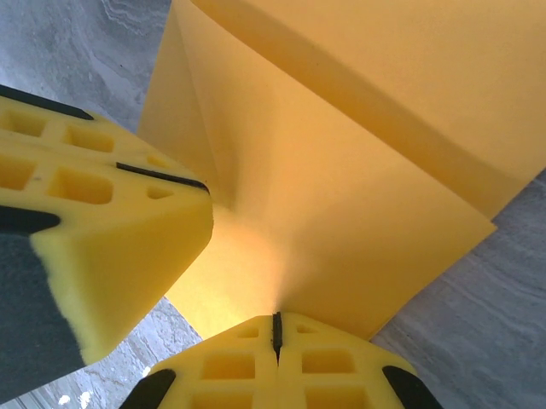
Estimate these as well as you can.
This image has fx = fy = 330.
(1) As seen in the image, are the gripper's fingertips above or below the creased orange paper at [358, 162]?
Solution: below
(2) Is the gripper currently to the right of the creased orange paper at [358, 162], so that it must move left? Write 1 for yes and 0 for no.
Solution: 0
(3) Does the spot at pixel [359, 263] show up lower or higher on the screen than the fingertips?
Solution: higher
